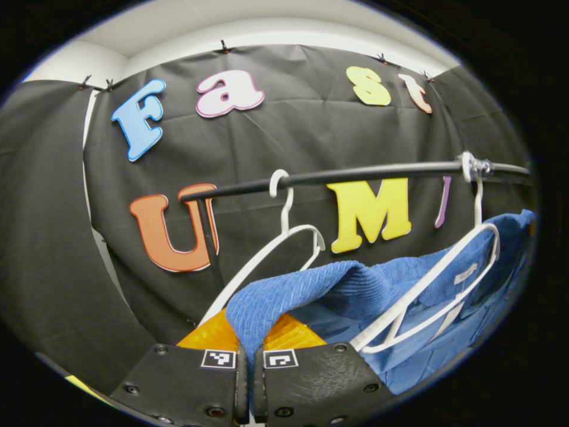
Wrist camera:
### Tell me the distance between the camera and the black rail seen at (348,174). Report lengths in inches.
7.8 inches.

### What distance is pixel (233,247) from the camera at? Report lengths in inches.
21.5 inches.

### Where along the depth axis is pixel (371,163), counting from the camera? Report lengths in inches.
23.1 inches.

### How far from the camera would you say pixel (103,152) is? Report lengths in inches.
14.9 inches.

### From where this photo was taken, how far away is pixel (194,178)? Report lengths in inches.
19.4 inches.

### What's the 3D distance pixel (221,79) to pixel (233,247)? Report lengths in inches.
24.6 inches.

